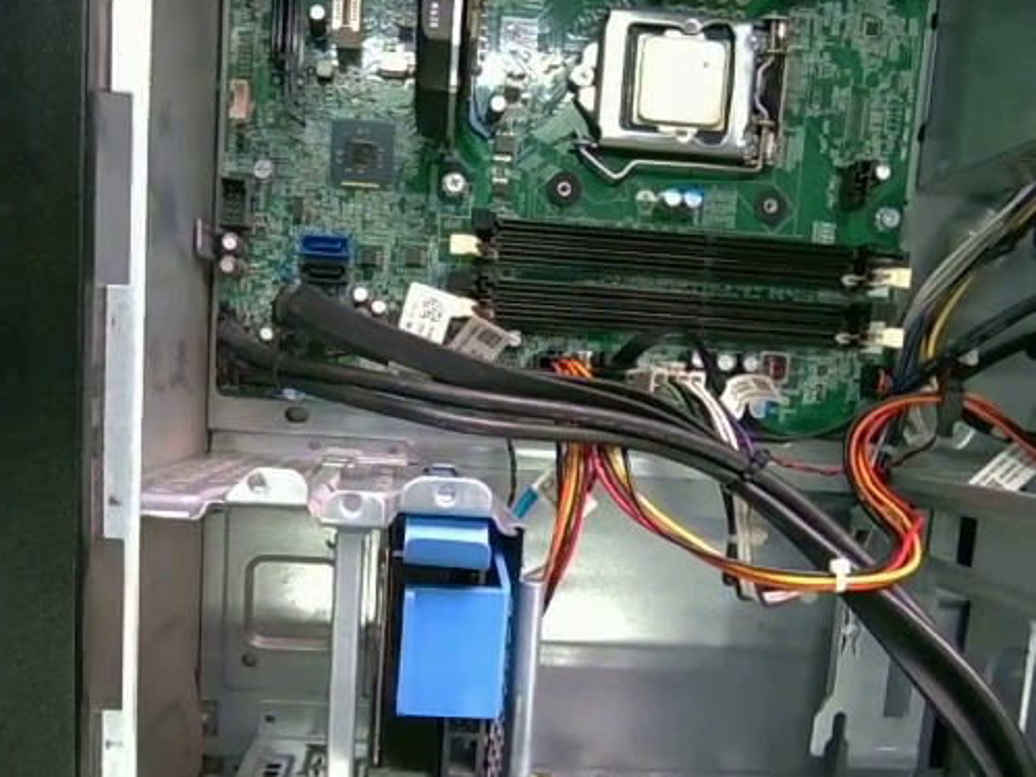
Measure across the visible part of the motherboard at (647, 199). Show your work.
Physical size ≈ 24.4 cm
Edge pixels: (219, 179), (903, 212)
Size in the image = √((903 - 219)² + (212 - 179)²) = 685 px
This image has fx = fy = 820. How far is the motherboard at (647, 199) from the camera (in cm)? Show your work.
Distance from the camera = focal length × physical size / size in the image = 820 × 24.4 / 685 = 29.2 cm
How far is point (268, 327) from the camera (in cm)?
28.8
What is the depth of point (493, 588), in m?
0.16
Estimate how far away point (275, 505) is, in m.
0.16
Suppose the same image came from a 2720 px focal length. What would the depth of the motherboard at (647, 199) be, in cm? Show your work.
Distance from the camera = focal length × physical size / size in the image = 2720 × 24.4 / 685 = 96.9 cm
